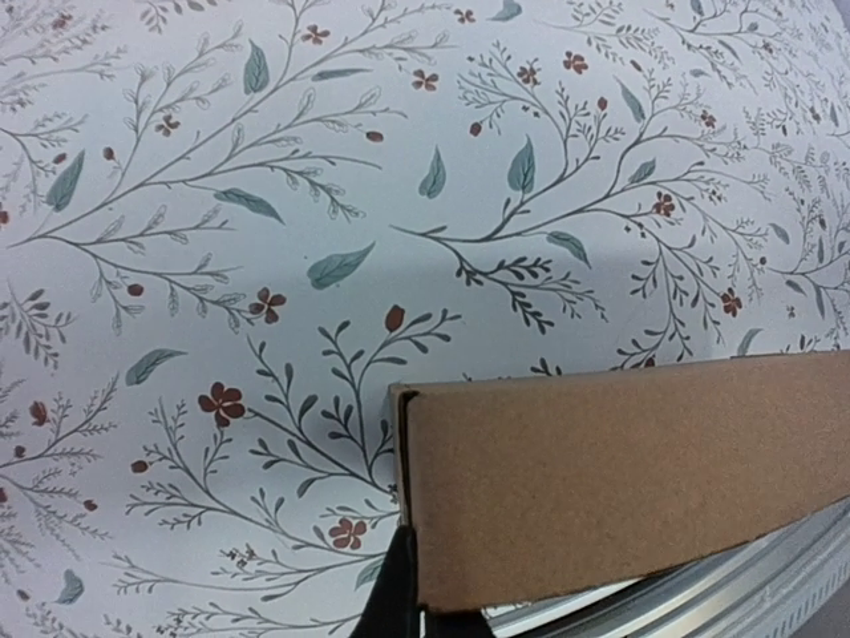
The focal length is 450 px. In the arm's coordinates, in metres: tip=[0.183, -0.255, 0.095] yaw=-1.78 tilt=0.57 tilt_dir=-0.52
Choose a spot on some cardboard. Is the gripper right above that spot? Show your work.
Cardboard: pixel (547, 488)
Spot straight below the gripper: (422, 546)
Gap right in the image ≈ 0.021 m
Gap up in the image ≈ 0.018 m
Image right, in the arm's axes = (cos(yaw), sin(yaw)) = (cos(-1.78), sin(-1.78)) = (-0.208, -0.978)
Image up, in the arm's axes = (-sin(yaw), cos(yaw)) = (0.978, -0.208)
Move = gap right · image right + gap up · image up = 0.021 · (-0.208, -0.978) + 0.018 · (0.978, -0.208) = (0.013, -0.024) m
Target = tip + move = (0.183, -0.255) + (0.013, -0.024) = (0.196, -0.279) m
Length of the move = √(0.013² + (-0.024)²) = 0.027 m
Lined up (within 0.02 m)? 0.027 ≥ 0.02, so no
